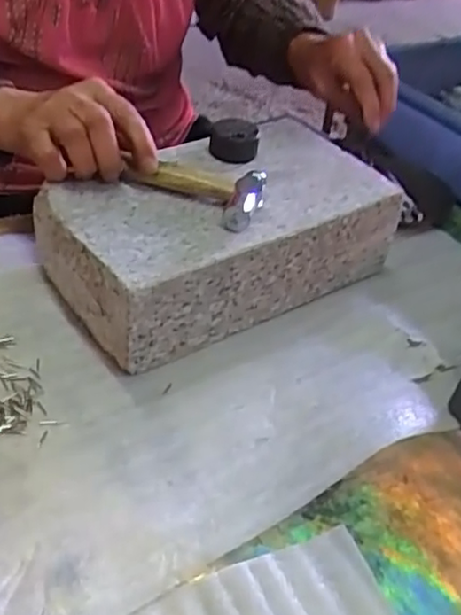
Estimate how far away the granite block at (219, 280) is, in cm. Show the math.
Endpoints: (57, 287), (400, 188)
Real size ~ 27.3 cm
Apparent size = sqrt((400 - 57)**2 + (287 - 188)**2) = 357 px
Focal length ~ 650 px
Depth = focal length * real size / apparent size = 650 * 27.3 / 357 = 49.7 cm
